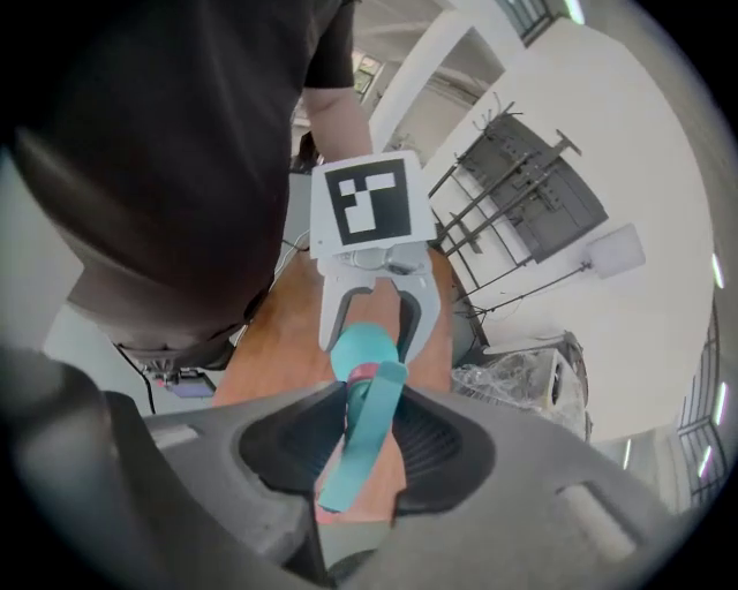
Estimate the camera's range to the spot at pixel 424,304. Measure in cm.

16.5 centimeters

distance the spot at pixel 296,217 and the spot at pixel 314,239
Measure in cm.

169.3 centimeters

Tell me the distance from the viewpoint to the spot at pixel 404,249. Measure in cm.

12.3 centimeters

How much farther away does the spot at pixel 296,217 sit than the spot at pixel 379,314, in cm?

99.9 centimeters

